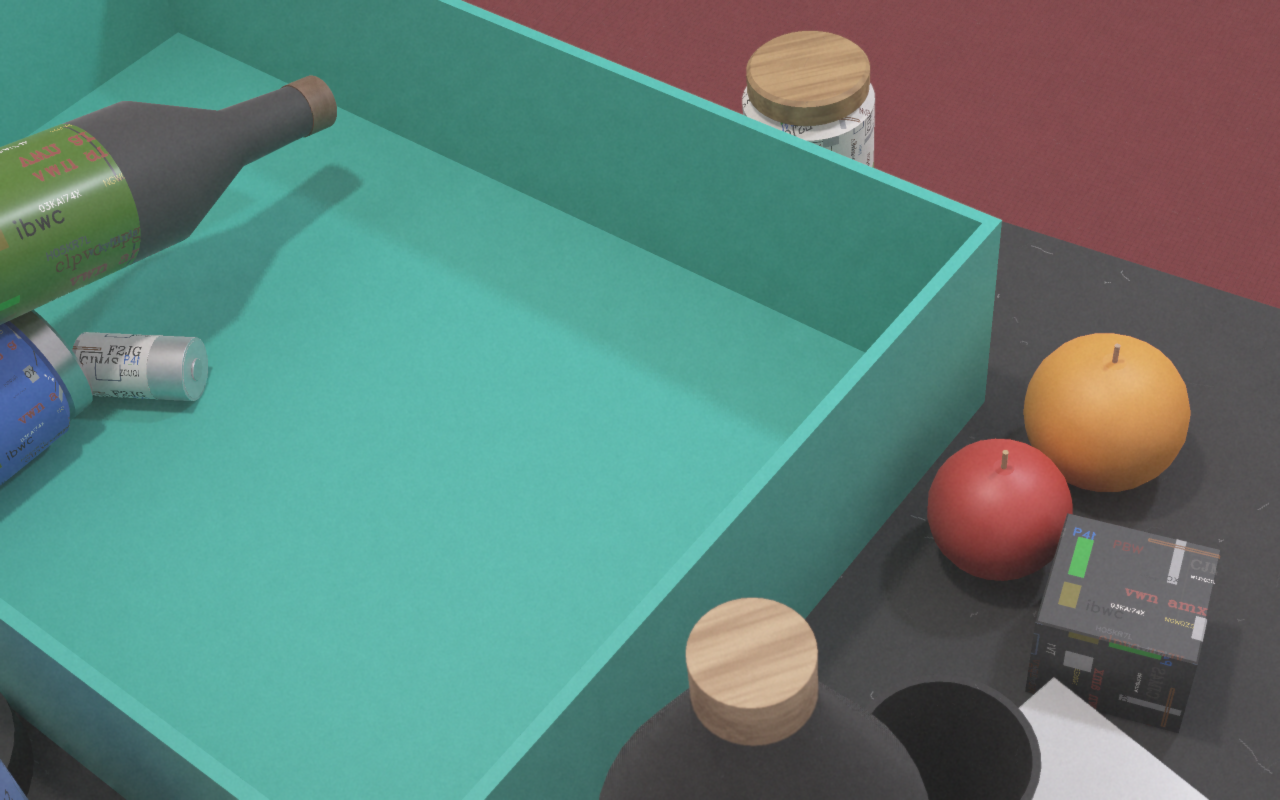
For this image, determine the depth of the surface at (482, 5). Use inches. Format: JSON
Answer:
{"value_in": 108.9}
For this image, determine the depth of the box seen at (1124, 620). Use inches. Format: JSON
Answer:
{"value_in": 27.3}
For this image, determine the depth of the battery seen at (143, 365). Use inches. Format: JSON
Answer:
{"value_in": 34.3}
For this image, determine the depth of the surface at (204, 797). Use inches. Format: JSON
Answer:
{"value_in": 24.8}
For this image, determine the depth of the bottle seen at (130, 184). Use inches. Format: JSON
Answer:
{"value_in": 32.6}
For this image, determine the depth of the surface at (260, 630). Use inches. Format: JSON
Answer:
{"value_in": 31.1}
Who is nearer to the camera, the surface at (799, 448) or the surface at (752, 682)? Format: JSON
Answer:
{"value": "surface at (752, 682)"}
